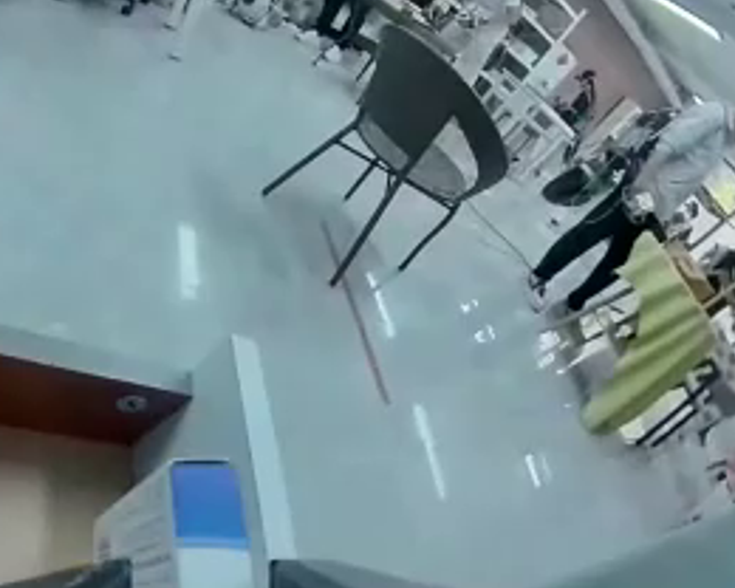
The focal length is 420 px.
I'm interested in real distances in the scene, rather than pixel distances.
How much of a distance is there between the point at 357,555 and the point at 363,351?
1.933ft

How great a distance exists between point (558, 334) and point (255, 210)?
6.674ft

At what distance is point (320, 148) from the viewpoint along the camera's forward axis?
1.390m

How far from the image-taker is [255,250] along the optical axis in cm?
126.6

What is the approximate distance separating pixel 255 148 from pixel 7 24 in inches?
48.66

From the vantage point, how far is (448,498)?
117.7 centimetres

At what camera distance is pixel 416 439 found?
1230mm

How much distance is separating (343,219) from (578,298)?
1892 millimetres

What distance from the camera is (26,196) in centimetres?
82.7

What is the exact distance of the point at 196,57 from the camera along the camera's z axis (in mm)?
1993

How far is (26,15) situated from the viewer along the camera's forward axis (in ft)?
4.527

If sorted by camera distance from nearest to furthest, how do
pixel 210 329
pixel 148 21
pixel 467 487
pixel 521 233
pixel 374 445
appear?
pixel 210 329 → pixel 374 445 → pixel 467 487 → pixel 148 21 → pixel 521 233

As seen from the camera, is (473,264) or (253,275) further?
(473,264)

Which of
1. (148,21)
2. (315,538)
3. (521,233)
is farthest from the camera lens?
(521,233)

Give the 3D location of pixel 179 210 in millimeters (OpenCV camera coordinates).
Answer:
(-525, -258, 1158)

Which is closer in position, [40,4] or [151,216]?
[151,216]

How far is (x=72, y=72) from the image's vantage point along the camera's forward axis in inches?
50.54

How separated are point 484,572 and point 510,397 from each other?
0.783 metres

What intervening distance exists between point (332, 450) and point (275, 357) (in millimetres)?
269

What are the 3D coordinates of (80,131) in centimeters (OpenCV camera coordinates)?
(-84.0, -55.0, 110.1)

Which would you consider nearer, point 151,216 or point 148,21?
point 151,216

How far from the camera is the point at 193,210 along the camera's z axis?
1.198 meters

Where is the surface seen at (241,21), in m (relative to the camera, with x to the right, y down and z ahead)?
(-0.798, -2.120, 2.982)
